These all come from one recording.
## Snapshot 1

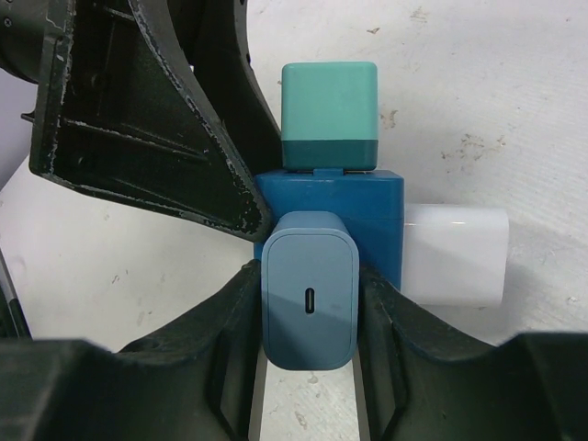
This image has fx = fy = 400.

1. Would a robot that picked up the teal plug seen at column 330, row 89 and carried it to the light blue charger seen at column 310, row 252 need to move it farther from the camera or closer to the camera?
Closer.
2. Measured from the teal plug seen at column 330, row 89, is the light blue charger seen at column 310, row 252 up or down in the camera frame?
Down.
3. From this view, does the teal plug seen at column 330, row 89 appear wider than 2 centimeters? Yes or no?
Yes.
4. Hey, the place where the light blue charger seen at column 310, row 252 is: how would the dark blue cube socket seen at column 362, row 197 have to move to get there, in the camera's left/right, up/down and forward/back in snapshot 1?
1.9 centimeters to the left, 1.8 centimeters down, 4.0 centimeters back.
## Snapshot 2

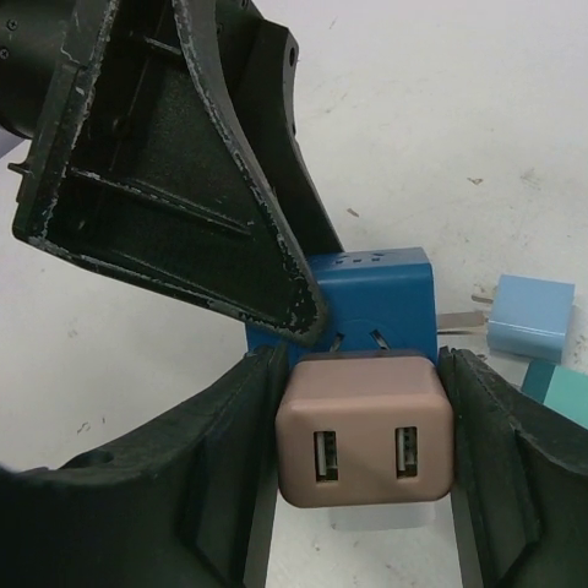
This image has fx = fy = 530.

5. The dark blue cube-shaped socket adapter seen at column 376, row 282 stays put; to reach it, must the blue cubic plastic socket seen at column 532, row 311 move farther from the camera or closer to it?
Closer.
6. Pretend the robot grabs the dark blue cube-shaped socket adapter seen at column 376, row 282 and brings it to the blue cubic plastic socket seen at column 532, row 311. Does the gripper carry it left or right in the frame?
Right.
